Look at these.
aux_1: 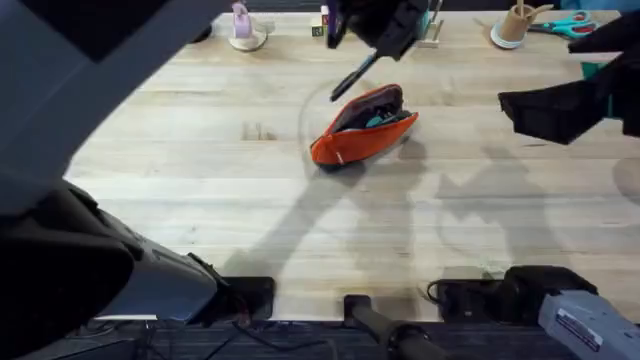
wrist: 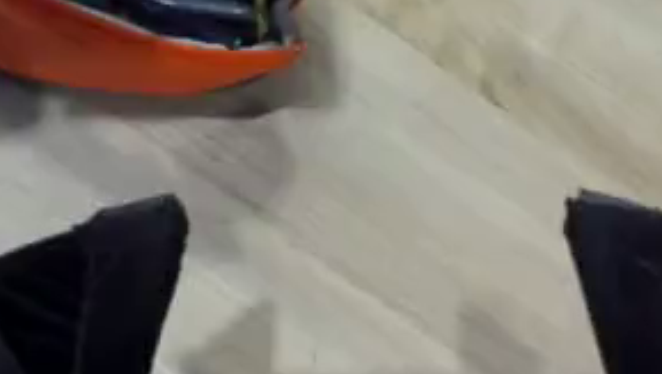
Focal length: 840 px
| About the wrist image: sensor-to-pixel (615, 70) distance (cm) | 51.7 |
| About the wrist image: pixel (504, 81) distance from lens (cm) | 50.5 |
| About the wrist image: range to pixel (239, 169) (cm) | 47.4 |
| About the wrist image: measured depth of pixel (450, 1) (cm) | 50.9 |
